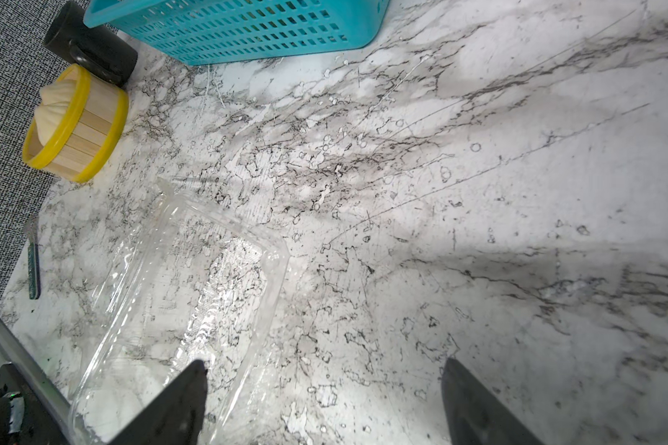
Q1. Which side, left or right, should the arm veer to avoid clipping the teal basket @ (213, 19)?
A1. Right.

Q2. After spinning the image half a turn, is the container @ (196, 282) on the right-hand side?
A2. Yes.

